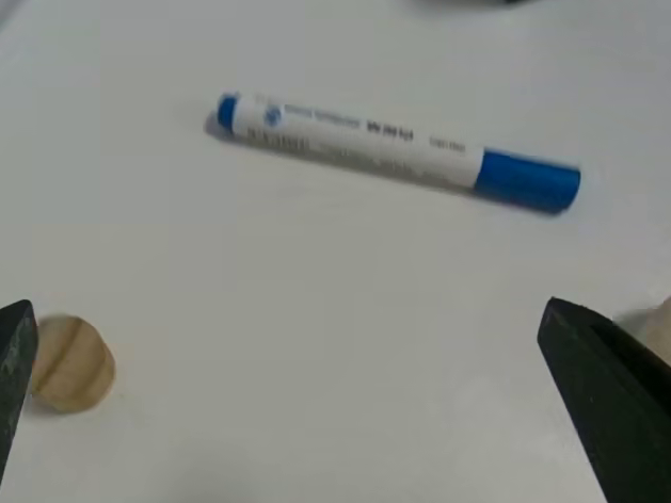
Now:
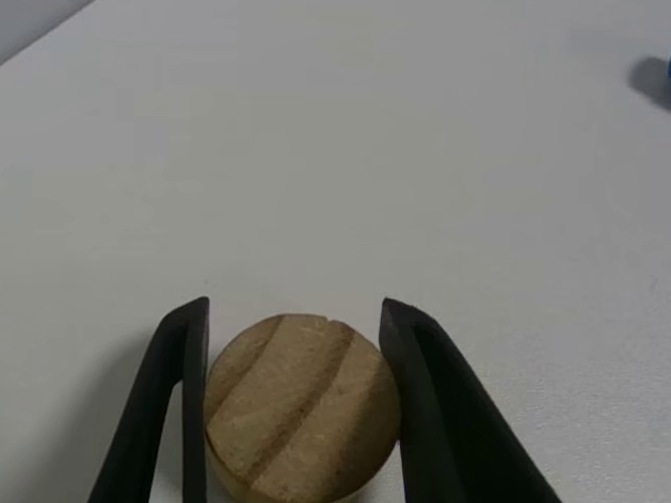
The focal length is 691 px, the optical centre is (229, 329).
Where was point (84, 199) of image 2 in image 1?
out of view
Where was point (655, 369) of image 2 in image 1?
[228, 292]
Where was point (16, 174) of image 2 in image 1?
out of view
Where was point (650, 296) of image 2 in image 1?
[223, 253]
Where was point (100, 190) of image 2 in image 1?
out of view
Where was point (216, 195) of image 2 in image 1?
out of view
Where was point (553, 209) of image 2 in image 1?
[168, 217]
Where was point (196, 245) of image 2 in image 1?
out of view
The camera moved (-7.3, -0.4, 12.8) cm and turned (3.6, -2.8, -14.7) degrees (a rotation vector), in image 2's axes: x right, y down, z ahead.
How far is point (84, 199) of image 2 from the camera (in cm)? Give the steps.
Same point in image 1: out of view, so can't triangulate
Estimated depth: about 15.5 cm
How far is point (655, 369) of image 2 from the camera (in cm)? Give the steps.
Same point in image 1: (228, 292)
Lens distortion: small
Corrected for the turn = (228, 292) rotated by (-3.6, 2.8, 14.7) degrees = (265, 340)
Shift in x = 265 - 655 = -390 px
Pixels from centre = 265 - 229 = 36 px
Depth = (focal length * move right - pixels from centre * move ahead) / shift = (691 * (-7.3) - 36 * 12.8) / (-390) = (-5044.3 - 460.8) / (-390) = -5505.1 / (-390) = 14.1 cm
